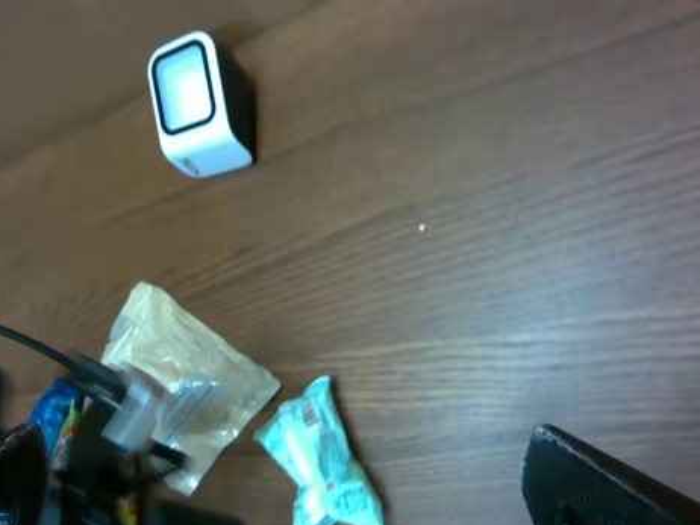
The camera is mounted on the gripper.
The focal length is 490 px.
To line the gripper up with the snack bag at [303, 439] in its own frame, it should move 0.02 m to the right and 0.22 m down.
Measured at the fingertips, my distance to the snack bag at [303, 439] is 0.32 m.
